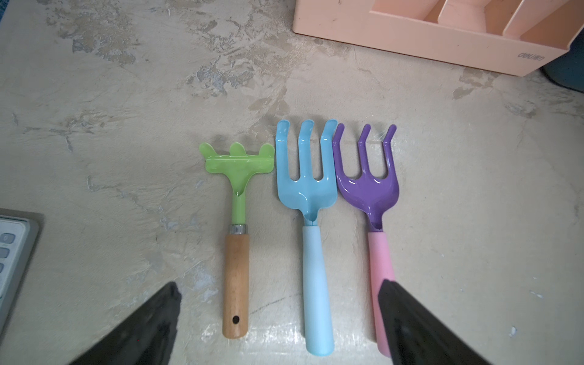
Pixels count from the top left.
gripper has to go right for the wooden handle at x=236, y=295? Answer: nope
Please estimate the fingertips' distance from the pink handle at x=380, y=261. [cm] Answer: 14.2 cm
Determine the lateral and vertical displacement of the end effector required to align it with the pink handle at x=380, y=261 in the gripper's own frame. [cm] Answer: right: 9.5 cm, down: 7.0 cm
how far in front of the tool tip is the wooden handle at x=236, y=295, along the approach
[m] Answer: 0.052 m
